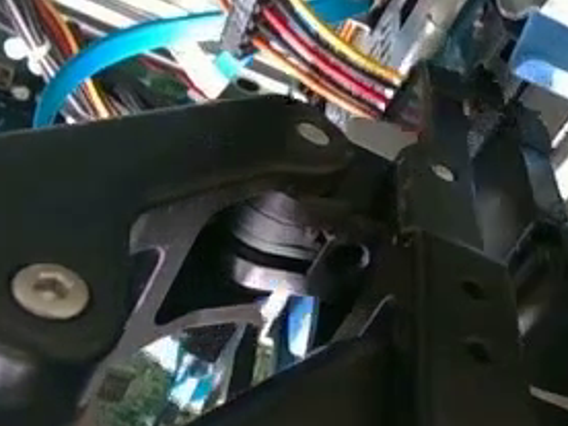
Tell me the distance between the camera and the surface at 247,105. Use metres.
Approx. 0.11m
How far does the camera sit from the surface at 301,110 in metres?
Approx. 0.12m
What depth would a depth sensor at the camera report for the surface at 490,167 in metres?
Approx. 0.14m
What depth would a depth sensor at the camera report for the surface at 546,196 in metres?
Approx. 0.13m
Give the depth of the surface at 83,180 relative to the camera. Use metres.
Approx. 0.09m
